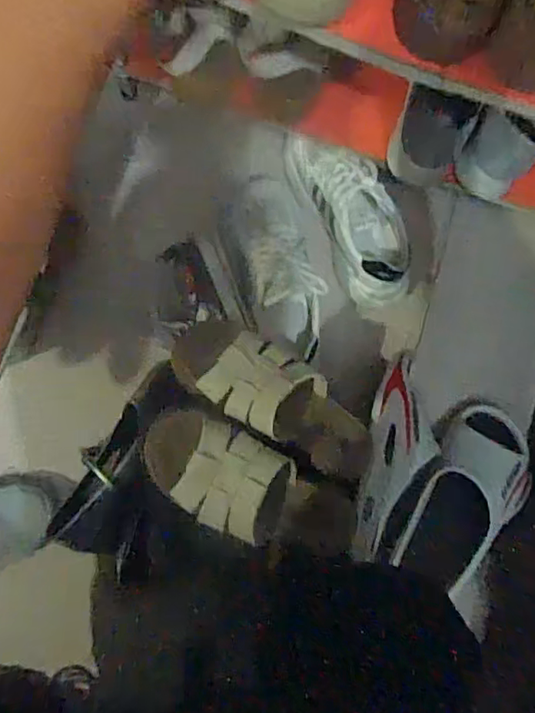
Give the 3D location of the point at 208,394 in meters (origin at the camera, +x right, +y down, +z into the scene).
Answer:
(-0.060, 0.039, 0.574)

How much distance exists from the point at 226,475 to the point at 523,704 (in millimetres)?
384

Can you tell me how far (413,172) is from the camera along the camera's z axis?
679 millimetres

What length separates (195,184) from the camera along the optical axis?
2.479 feet

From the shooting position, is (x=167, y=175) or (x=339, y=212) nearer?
(x=339, y=212)

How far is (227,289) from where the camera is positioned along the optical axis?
26.23 inches

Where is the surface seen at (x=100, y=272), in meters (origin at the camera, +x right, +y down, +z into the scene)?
(-0.215, -0.108, 0.729)

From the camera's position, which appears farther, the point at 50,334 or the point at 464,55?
the point at 50,334

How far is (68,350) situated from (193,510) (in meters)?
0.30

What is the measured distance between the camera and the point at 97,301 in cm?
73.2

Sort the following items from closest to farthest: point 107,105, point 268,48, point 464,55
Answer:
point 464,55 < point 268,48 < point 107,105

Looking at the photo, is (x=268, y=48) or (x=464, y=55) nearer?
(x=464, y=55)

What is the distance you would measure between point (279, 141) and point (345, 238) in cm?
17.9

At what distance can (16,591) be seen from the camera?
26.33 inches

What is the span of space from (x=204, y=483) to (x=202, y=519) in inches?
1.45

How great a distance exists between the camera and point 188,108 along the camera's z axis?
718 millimetres

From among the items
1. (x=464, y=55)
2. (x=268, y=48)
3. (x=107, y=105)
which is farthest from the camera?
(x=107, y=105)

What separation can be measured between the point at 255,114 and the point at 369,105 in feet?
0.47

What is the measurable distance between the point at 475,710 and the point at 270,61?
0.73 meters

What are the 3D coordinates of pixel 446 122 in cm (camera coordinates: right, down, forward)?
(20.4, -26.7, 64.5)

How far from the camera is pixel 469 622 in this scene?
62.4cm

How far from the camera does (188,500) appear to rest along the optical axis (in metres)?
0.55

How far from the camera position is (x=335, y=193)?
65.6cm
